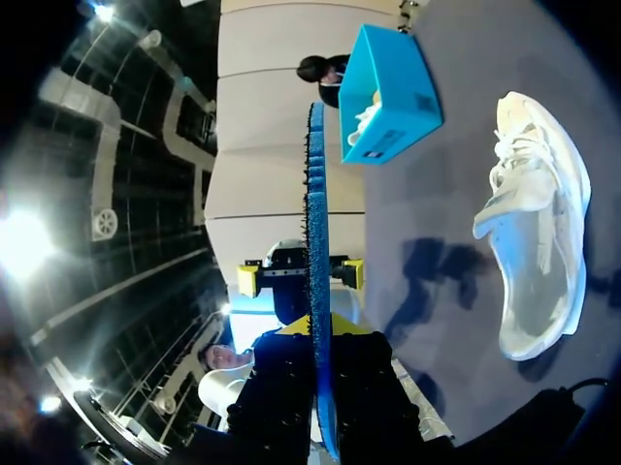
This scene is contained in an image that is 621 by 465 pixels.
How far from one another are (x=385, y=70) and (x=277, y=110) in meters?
1.646

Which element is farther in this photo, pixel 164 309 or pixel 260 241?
pixel 164 309

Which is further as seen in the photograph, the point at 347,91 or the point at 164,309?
the point at 164,309

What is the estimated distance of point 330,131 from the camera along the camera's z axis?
171.2 centimetres

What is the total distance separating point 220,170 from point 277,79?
3.325 feet

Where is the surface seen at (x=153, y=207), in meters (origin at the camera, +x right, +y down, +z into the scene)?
(-3.565, -0.641, 3.159)

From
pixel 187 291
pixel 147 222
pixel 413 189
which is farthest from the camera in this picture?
pixel 187 291

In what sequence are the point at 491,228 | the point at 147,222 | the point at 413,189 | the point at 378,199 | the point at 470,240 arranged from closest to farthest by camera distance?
the point at 491,228, the point at 470,240, the point at 413,189, the point at 378,199, the point at 147,222

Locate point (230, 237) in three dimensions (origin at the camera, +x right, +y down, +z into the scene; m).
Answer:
(-0.815, -0.004, 1.659)

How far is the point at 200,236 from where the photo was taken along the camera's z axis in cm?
487.5

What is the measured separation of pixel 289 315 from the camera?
10.08 inches

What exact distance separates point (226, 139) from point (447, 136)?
197.5 cm

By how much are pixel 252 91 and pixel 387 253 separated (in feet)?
6.097

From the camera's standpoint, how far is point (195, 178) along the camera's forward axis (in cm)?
446.8

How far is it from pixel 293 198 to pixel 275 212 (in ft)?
0.628

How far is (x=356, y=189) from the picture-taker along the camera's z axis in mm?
1685

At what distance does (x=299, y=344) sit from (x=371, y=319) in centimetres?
85.7

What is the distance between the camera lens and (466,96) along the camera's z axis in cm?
22.7

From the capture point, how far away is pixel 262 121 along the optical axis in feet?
5.350

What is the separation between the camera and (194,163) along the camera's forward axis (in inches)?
170.22

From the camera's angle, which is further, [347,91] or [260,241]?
[260,241]

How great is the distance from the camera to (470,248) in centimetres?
29.0

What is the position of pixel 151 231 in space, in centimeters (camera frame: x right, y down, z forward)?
(-358.2, -15.2, 314.7)
